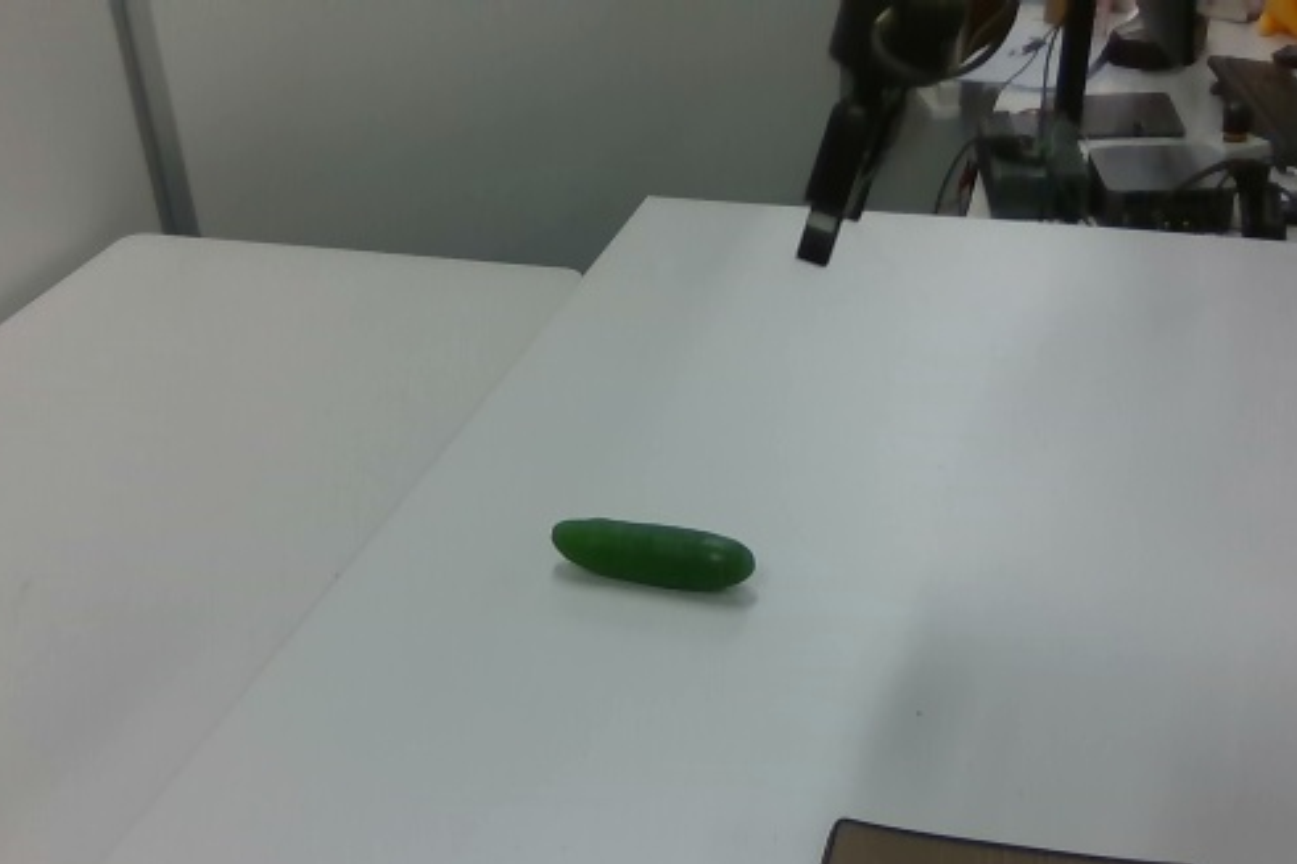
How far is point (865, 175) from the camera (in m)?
1.009
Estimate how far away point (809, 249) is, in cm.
103.2
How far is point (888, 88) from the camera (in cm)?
98.2
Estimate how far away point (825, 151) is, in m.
0.981
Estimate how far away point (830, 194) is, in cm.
99.3
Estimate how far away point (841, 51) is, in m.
0.988
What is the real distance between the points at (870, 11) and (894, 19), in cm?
2.0
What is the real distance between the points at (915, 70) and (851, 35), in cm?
4.4
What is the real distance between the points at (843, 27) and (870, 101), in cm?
4.7
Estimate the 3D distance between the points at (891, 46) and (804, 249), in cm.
13.2
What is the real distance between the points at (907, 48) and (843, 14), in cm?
4.7
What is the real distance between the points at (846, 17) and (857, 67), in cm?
3.1
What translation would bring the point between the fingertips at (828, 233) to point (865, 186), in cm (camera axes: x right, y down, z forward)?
2.8, -3.7, 1.8
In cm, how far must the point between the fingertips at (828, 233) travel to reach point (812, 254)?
5.5
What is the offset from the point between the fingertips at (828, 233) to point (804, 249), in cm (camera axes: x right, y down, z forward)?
-2.3, 2.2, -4.6
